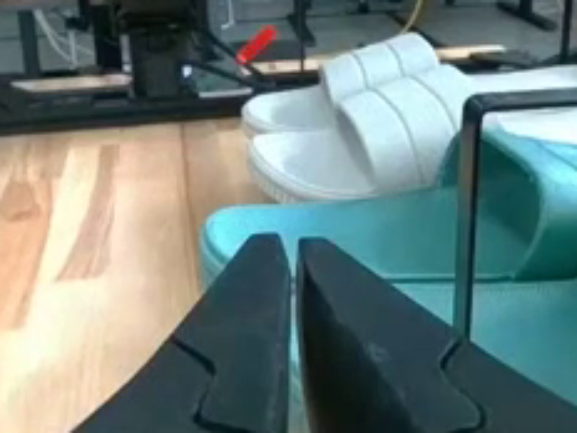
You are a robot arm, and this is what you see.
From where this photo was taken, how far away is the point at (x=33, y=317)? Answer in a sentence.
Answer: Relative to the camera, the point at (x=33, y=317) sits at a depth of 18in.
Quick one: depth of the point at (x=28, y=162)? Answer in a sentence.
Answer: The z-distance from the camera to the point at (x=28, y=162) is 26in.
The point at (x=185, y=272) is less than 30in from camera, true? Answer yes or no.
Answer: yes
Is the point at (x=103, y=309) nearer the camera than the point at (x=488, y=327), or is it the reverse? Answer in a sentence.
Answer: Of the point at (x=103, y=309) and the point at (x=488, y=327), the camera is closer to the point at (x=488, y=327).
What distance is the point at (x=570, y=207) from the camera at? Answer in a sentence.
Answer: The point at (x=570, y=207) has a depth from the camera of 13in.
